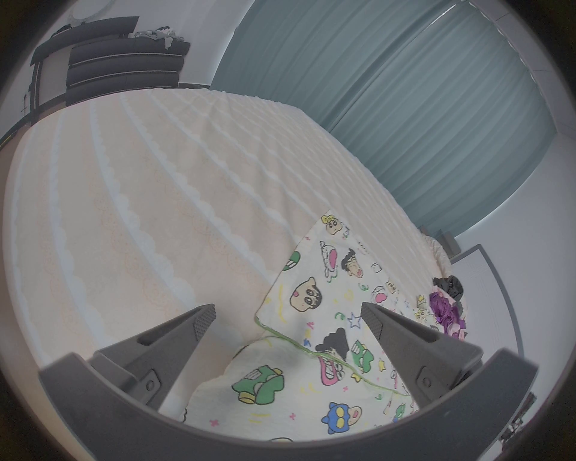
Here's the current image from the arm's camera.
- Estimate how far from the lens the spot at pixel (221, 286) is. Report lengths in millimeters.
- The spot at pixel (221, 286) sits about 137 mm away.
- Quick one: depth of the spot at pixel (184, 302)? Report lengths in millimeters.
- It's 111 mm away.
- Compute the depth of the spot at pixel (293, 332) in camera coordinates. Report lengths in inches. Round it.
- 6 in, roughly.
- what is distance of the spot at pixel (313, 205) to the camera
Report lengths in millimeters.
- The spot at pixel (313, 205) sits about 306 mm away.
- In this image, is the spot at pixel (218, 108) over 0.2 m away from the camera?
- Yes
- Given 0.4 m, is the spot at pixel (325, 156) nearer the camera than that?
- No
